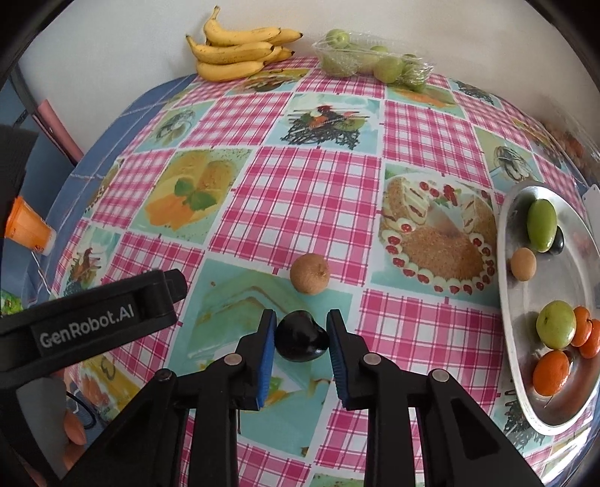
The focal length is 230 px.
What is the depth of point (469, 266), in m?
0.138
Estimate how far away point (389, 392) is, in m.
0.059
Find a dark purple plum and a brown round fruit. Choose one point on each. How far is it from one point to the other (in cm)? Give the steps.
Dark purple plum: pixel (301, 341), depth ≈ 10.4 cm
Brown round fruit: pixel (310, 273), depth ≈ 13.1 cm
Gap across the image ≈ 3.2 cm
Depth gap = 13.1 - 10.4 = 2.7 cm
Straight-line distance = √(gap across the image² + depth gap²) = √(3.2² + 2.7²) = 4.2 cm
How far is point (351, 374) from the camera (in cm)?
7.2
